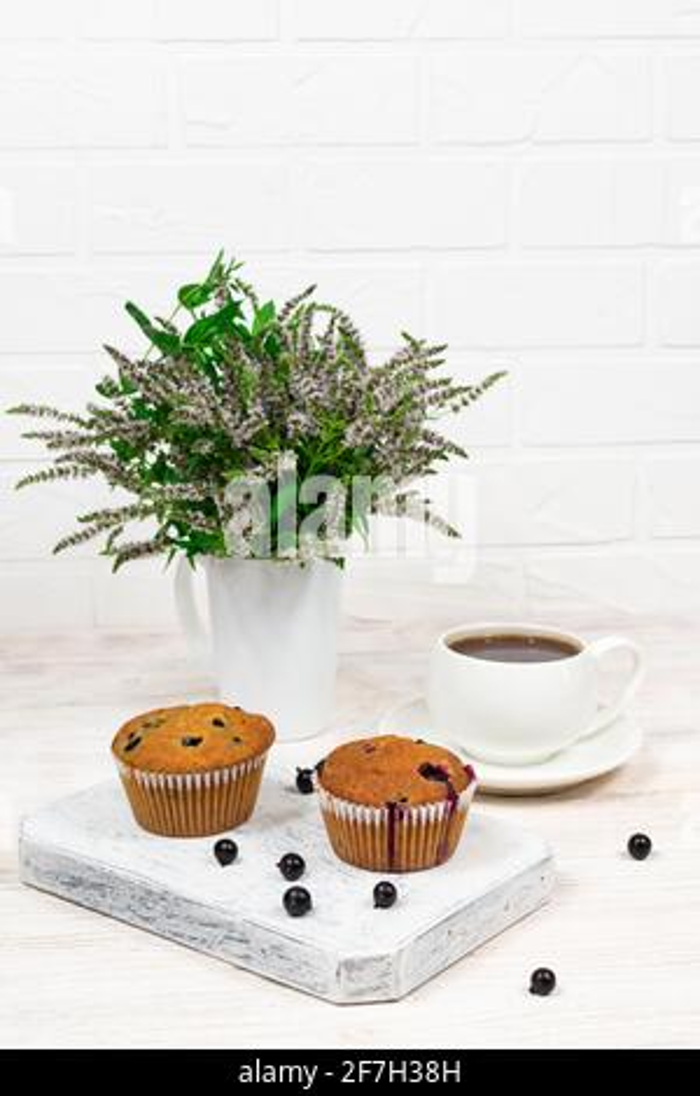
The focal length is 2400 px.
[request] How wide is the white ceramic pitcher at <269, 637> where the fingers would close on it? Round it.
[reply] Around 0.1 meters.
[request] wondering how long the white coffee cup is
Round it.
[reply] Around 0.1 meters.
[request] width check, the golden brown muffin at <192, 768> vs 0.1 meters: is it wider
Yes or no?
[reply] No.
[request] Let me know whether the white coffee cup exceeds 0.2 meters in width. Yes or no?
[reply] No.
